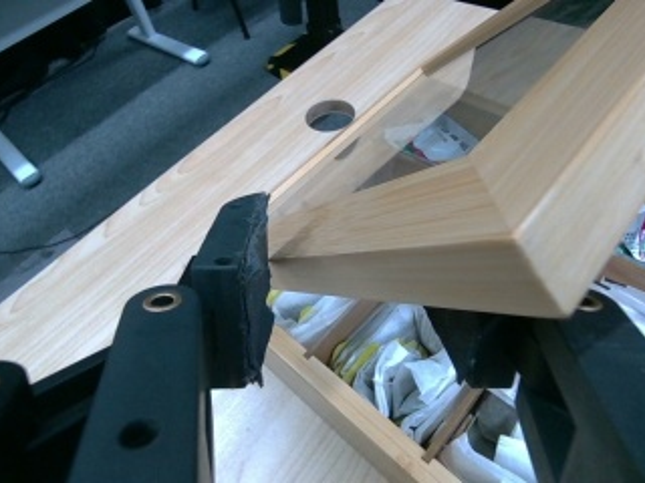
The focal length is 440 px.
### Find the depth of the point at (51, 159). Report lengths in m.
1.513 m

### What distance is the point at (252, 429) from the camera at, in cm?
26.8 cm

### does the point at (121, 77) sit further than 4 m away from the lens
no

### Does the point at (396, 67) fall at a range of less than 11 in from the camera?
no

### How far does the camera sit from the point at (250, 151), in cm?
42.0 cm

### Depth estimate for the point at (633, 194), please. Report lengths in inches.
2.5 in

